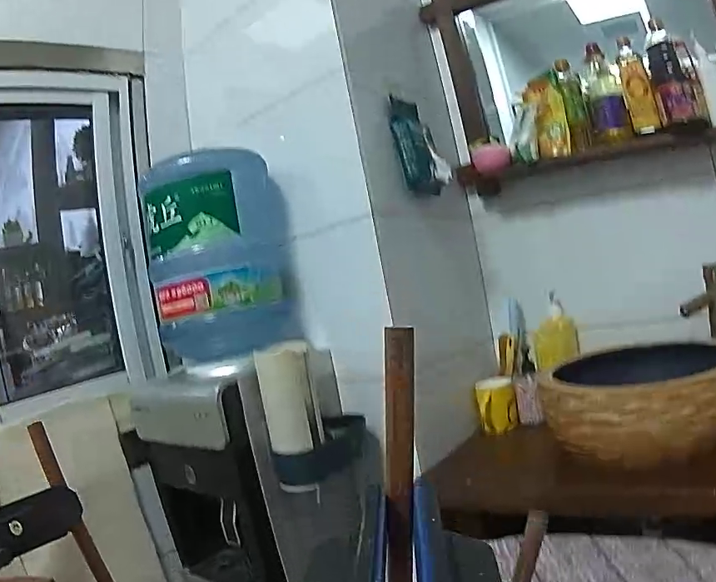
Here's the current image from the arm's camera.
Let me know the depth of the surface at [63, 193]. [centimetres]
99 centimetres
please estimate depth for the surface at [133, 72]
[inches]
43 inches
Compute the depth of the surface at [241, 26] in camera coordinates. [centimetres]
106 centimetres
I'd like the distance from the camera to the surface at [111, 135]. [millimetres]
1054 millimetres
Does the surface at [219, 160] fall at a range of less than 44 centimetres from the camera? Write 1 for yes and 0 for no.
0
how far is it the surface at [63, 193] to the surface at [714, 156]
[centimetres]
138 centimetres
